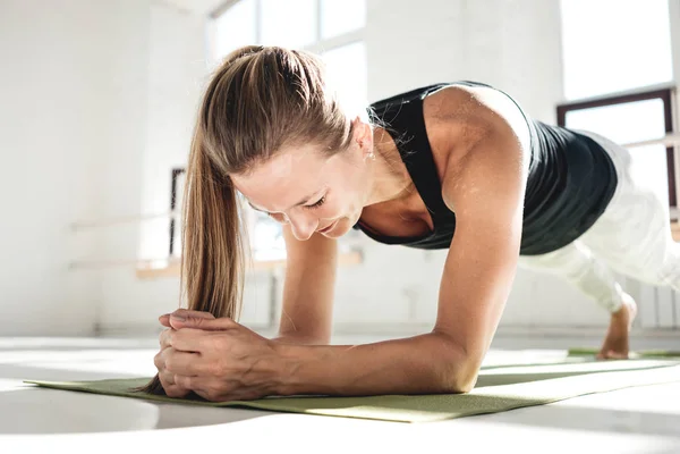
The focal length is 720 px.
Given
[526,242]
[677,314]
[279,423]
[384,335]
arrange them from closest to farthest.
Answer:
1. [279,423]
2. [526,242]
3. [677,314]
4. [384,335]

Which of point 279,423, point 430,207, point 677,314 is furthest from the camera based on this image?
point 677,314

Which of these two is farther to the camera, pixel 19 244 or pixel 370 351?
pixel 19 244

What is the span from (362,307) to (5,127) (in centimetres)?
313

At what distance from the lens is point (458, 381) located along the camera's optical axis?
1.06 metres

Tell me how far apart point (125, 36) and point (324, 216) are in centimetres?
570

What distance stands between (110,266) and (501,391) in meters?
5.34

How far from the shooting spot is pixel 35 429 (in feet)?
2.68

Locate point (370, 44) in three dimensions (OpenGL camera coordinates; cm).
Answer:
(21, 128, -505)

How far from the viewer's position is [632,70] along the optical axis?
412 cm

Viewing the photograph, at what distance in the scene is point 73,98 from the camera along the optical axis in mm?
5965

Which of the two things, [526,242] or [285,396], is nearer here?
[285,396]

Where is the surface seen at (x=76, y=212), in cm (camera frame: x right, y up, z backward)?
(-217, 12, -591)

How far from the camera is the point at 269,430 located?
2.60 ft

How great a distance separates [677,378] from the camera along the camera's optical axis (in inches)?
57.9

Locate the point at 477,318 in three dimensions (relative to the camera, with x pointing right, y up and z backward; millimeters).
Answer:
(198, -131, -1033)

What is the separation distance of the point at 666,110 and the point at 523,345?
1.68 meters

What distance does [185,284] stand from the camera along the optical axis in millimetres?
1243

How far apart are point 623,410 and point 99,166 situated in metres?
5.70

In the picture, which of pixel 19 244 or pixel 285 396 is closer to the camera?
pixel 285 396

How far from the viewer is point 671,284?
187 cm

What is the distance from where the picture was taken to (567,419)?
89cm

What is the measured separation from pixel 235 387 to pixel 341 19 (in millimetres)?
4757
